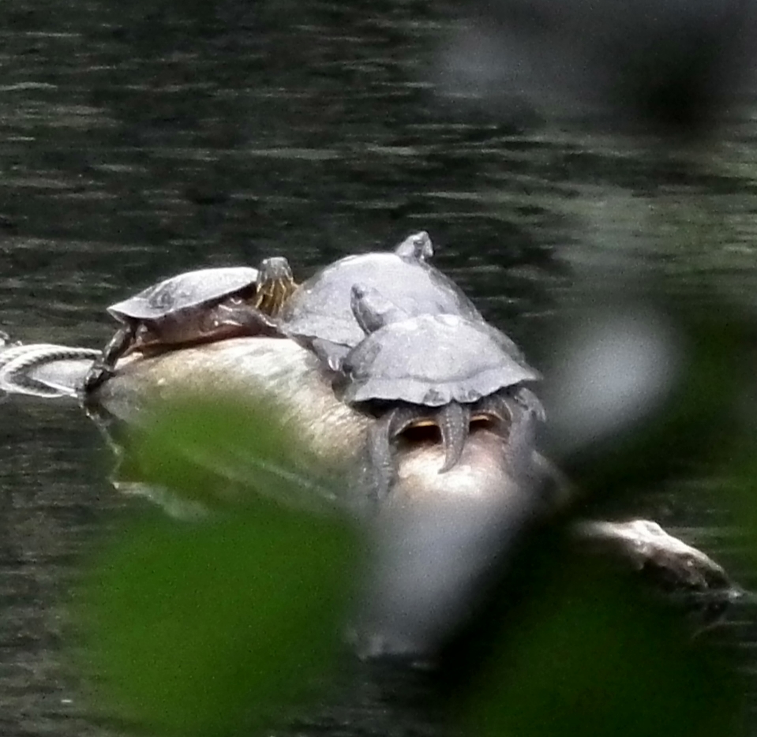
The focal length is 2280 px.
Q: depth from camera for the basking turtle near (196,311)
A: about 194.5 cm
